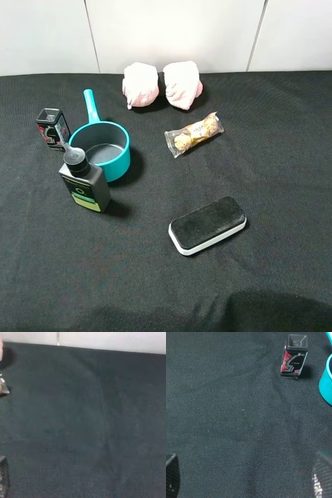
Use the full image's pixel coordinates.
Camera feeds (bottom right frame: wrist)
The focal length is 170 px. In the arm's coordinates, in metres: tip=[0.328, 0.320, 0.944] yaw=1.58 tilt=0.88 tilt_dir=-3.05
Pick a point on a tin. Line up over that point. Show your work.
Tin: at (294, 356)
Spot straight below the gripper: (247, 488)
Offset right in the picture ~ 0.099 m
Offset up in the picture ~ 0.229 m
Picture right, in the arm's axes = (cos(yaw), sin(yaw)) = (cos(1.58), sin(1.58)) = (-0.009, 1.000)
Picture up, in the arm's axes = (-sin(yaw), cos(yaw)) = (-1.000, -0.009)
Move = offset right * picture right + offset up * picture up = 0.099 * (-0.009, 1.000) + 0.229 * (-1.000, -0.009) = (-0.230, 0.097) m
Goal = tip + move = (0.328, 0.320) + (-0.230, 0.097) = (0.098, 0.417) m
Distance to move = sqrt((-0.230)**2 + 0.097**2) = 0.250 m
Lined up already (within 0.02 m)? 0.250 >= 0.02, so no
